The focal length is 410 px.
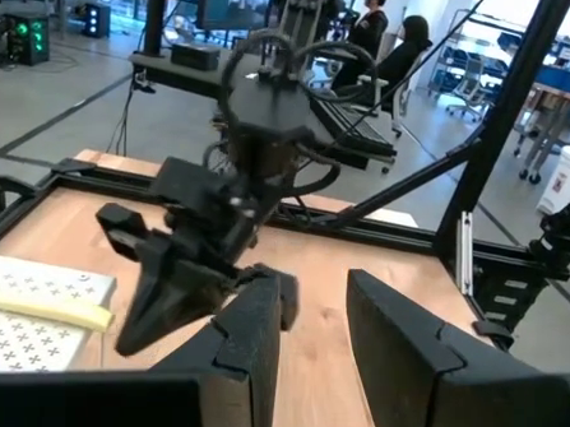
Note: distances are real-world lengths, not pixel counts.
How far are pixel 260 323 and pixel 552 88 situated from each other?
17.066ft

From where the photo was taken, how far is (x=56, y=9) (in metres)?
5.129

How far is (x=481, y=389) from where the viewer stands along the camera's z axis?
4.9 cm

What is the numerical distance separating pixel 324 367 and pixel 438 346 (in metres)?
0.460

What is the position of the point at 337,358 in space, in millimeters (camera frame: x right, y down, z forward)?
(64, 180, 513)

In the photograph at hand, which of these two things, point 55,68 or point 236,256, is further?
point 55,68

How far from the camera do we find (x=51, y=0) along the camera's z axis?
5026 mm

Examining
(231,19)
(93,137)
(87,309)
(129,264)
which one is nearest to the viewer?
(87,309)

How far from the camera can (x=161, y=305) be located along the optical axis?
29.3 cm

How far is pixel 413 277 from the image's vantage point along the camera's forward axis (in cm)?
72.7

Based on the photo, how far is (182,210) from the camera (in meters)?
0.307

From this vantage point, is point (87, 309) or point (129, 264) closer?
point (87, 309)

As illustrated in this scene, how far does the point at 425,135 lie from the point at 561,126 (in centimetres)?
134.4

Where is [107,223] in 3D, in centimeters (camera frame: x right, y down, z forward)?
(-14.6, 0.8, 33.4)

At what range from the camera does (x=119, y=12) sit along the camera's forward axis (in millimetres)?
5430

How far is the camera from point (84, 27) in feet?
17.696

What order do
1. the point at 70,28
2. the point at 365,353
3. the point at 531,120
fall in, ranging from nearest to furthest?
the point at 365,353 → the point at 531,120 → the point at 70,28

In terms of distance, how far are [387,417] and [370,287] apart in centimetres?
2.7

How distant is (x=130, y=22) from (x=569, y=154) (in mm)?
5347

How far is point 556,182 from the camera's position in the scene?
11.777ft

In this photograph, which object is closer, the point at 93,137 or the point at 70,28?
the point at 93,137

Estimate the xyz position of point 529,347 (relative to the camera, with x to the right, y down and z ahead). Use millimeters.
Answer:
(1152, 631, 1967)

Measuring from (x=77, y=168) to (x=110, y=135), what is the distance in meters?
2.703
